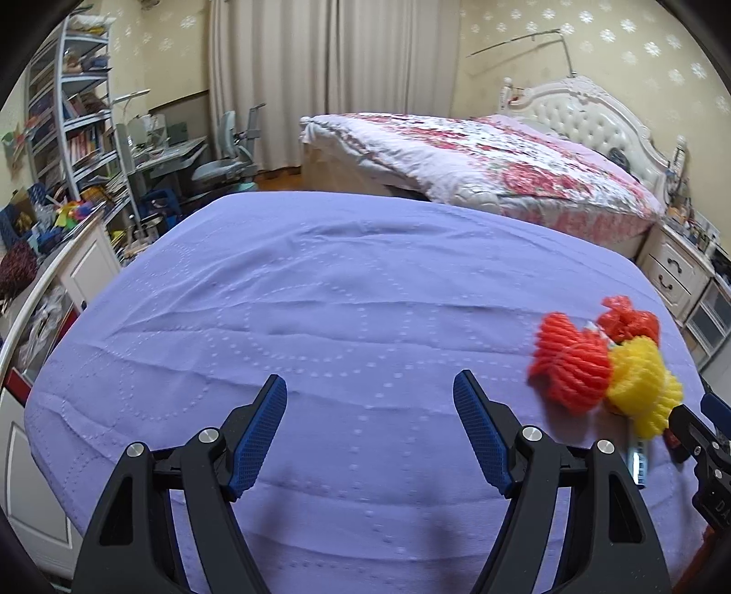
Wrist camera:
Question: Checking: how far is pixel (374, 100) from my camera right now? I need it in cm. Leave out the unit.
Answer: 220.1

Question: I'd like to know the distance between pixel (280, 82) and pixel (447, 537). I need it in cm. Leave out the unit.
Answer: 283.7

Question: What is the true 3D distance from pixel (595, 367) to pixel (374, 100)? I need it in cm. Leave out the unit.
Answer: 292.7

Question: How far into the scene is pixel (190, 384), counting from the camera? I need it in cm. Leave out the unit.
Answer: 16.6

